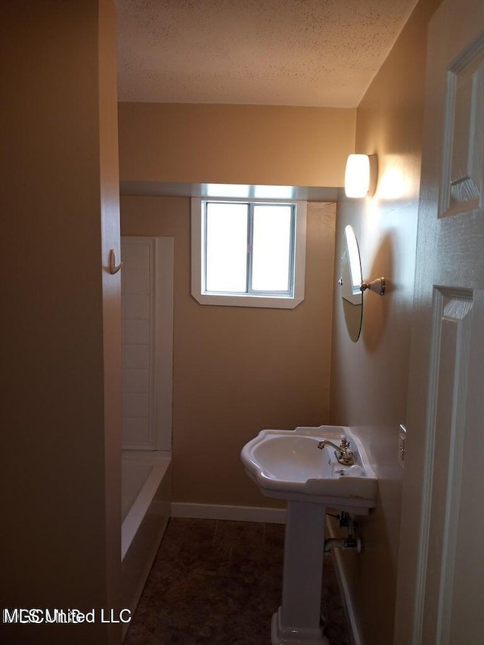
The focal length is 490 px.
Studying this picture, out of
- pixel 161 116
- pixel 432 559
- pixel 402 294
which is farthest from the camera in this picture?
pixel 161 116

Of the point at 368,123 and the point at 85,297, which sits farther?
the point at 368,123

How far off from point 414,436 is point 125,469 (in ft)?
8.49

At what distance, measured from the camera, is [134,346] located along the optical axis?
3.22 m

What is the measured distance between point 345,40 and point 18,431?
1899 mm

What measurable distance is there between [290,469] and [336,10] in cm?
188

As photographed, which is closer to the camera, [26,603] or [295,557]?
[26,603]

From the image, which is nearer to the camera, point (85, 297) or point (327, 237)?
point (85, 297)

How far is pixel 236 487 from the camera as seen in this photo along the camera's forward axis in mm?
3260

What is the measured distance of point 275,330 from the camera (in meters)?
3.16

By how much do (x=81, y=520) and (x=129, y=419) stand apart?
1.51 m

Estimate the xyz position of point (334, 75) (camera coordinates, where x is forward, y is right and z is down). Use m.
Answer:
(2.23, 0.42, -1.11)

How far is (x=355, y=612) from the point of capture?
221 cm

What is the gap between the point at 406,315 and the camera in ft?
5.13

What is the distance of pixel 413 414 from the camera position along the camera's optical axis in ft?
3.16

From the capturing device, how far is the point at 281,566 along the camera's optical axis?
2.75 meters

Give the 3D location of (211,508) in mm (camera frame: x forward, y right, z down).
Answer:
(3262, -202, 1227)

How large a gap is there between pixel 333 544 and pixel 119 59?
7.52ft

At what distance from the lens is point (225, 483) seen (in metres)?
3.26

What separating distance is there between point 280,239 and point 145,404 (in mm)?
1402

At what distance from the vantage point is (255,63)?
2143mm

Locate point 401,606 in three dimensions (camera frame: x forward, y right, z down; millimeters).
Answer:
(982, 316, 563)

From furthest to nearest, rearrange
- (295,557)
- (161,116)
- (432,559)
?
(161,116) → (295,557) → (432,559)
